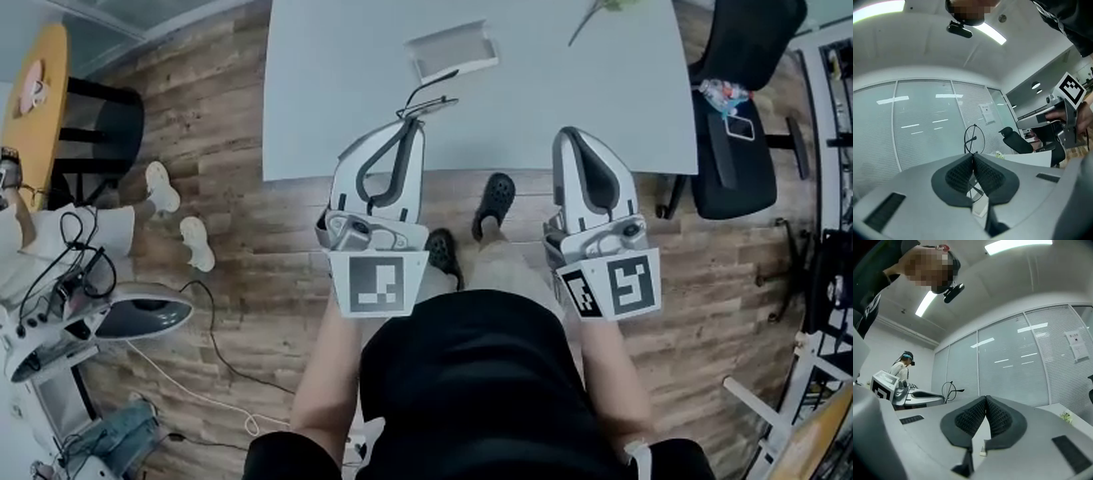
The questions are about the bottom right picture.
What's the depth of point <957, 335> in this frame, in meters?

2.362 meters

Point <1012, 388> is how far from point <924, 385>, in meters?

2.984 meters

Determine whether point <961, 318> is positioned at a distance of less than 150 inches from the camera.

Yes

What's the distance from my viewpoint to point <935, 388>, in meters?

2.400 meters

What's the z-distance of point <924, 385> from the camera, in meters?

2.486 meters

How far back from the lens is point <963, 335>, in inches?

84.5 inches

